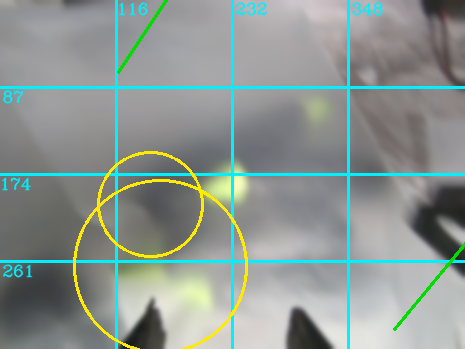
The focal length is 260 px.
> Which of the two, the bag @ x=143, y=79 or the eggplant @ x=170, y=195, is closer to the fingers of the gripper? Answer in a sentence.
That would be the eggplant.
